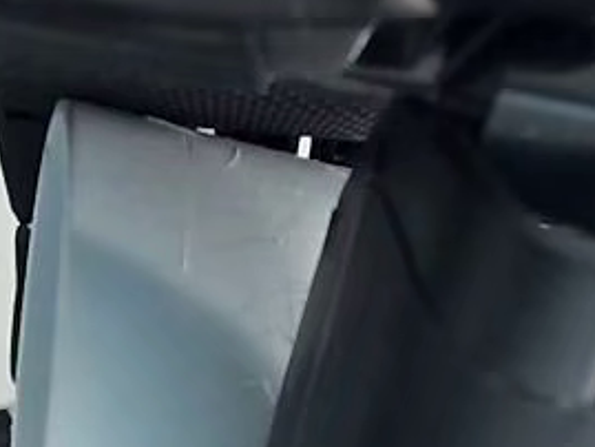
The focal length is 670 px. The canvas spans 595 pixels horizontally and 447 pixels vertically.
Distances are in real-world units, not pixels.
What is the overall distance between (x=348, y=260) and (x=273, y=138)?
40 millimetres

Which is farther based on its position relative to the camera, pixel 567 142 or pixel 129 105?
pixel 129 105

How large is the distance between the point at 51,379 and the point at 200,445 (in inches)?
0.78

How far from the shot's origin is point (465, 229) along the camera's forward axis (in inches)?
2.03

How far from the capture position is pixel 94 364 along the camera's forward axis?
0.257ft

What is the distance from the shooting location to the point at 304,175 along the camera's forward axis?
94mm

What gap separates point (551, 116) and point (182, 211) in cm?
4.7

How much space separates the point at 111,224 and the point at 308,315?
29mm

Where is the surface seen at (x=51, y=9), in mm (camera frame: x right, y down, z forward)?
(-19, -16, 52)

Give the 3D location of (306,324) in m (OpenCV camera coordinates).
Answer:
(0.001, 0.011, 0.069)

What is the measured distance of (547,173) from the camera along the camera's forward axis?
0.056 m

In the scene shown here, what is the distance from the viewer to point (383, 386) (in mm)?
56

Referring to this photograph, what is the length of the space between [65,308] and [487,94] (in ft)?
0.172

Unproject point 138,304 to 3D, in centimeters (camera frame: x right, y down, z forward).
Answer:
(-2.0, 1.0, 8.0)

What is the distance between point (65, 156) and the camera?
8.4 cm

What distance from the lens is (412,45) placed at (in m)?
0.058

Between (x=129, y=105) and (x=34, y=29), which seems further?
(x=129, y=105)

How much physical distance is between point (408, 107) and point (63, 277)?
0.045 meters

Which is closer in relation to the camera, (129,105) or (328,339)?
(328,339)

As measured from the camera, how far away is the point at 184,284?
8.2cm

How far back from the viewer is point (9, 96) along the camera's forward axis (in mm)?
89
